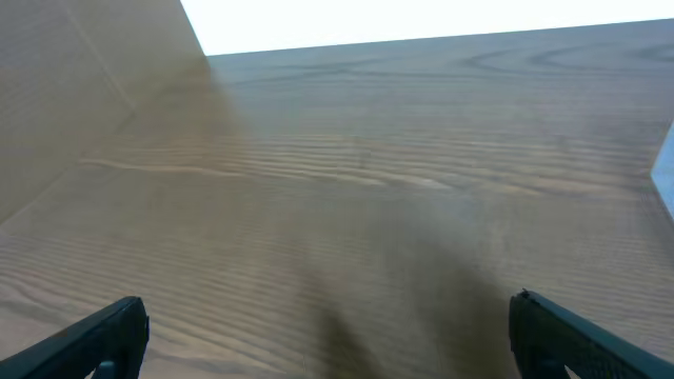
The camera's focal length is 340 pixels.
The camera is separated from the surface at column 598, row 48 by 43.6 cm.
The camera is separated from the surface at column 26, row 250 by 37.2 cm.
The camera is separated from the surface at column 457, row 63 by 48.1 cm.
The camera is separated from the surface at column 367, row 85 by 48.6 cm.
